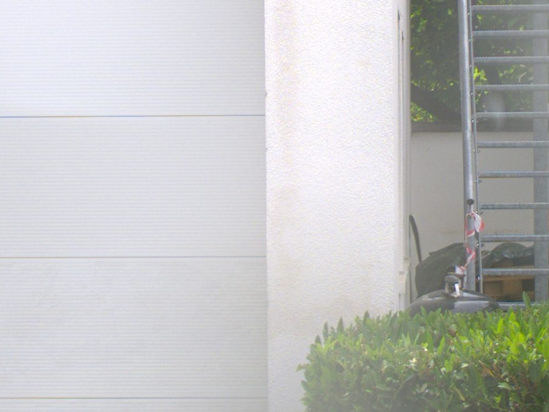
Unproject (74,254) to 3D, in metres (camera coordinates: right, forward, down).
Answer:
(-0.87, 8.57, 0.21)

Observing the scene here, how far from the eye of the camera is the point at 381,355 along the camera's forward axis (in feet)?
20.4

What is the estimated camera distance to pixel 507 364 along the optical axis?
233 inches

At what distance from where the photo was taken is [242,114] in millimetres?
8490

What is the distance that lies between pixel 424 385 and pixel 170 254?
9.59ft

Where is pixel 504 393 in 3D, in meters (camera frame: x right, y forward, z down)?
(0.68, 5.78, 0.55)

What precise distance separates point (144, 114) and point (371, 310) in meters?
1.48

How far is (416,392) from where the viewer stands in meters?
5.78

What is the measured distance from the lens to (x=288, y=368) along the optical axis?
781cm

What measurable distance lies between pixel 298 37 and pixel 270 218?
1043mm

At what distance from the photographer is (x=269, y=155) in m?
8.51

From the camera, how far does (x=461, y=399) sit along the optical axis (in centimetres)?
576

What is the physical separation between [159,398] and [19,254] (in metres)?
0.87

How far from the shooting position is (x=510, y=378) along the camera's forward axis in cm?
578

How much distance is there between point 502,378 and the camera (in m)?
5.80

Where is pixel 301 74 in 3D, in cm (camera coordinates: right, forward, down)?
(11, 776, -51)
